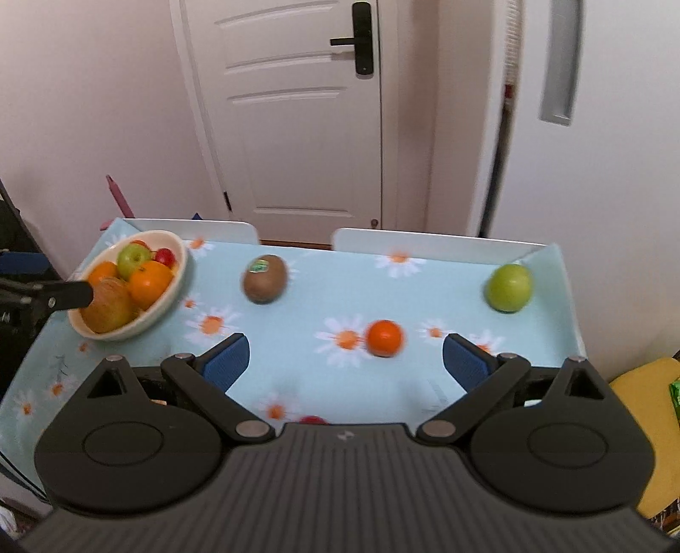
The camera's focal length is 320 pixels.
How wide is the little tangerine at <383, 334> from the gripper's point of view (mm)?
35 millimetres
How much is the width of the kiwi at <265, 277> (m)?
0.051 metres
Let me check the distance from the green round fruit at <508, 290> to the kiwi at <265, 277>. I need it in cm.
26.2 centimetres
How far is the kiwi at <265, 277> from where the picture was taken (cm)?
34.0 centimetres
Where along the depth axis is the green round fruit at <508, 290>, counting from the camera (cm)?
30.2 centimetres
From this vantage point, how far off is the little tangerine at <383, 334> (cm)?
28.3 centimetres
